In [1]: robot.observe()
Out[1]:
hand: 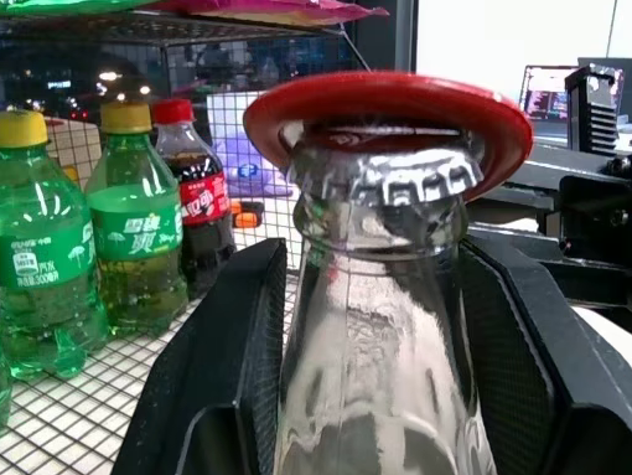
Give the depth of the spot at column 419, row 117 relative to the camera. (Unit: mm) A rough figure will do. 72
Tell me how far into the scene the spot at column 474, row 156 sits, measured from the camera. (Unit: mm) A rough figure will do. 78
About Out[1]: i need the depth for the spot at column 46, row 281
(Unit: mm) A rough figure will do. 280
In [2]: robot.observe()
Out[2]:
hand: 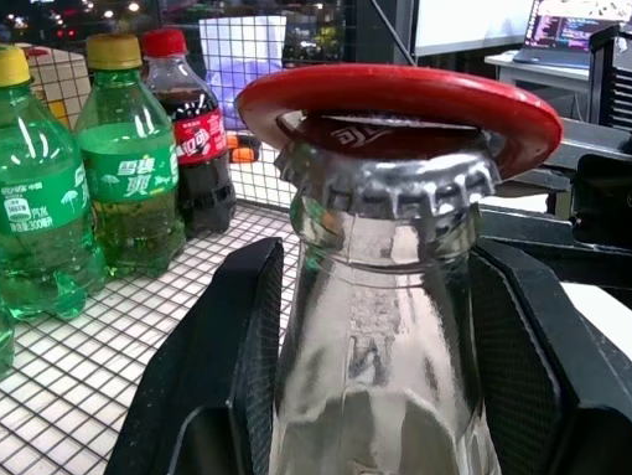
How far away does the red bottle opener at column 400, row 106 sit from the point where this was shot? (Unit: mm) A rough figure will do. 68
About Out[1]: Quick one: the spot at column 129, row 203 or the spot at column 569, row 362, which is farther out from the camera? spot at column 129, row 203
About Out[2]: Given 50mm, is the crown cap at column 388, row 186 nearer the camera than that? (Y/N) N.
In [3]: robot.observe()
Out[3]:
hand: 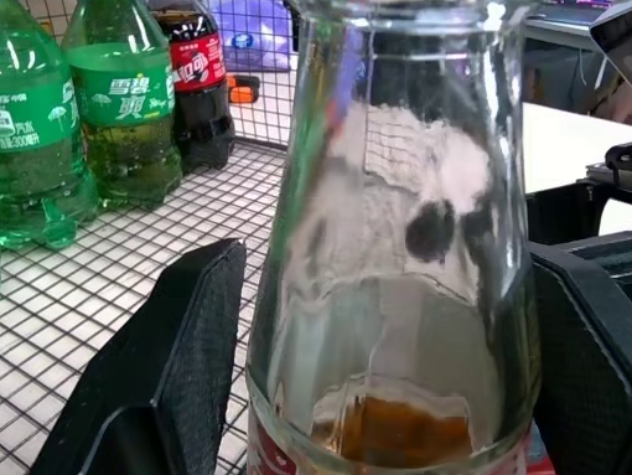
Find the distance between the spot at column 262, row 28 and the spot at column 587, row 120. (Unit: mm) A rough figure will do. 393
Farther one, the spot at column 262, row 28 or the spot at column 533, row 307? spot at column 262, row 28
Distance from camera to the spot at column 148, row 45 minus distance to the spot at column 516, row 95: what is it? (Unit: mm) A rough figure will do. 215
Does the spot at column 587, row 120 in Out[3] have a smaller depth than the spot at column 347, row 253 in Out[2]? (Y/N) N.
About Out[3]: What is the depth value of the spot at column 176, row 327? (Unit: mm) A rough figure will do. 68
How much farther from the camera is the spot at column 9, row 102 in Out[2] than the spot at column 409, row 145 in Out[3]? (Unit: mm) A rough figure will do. 187
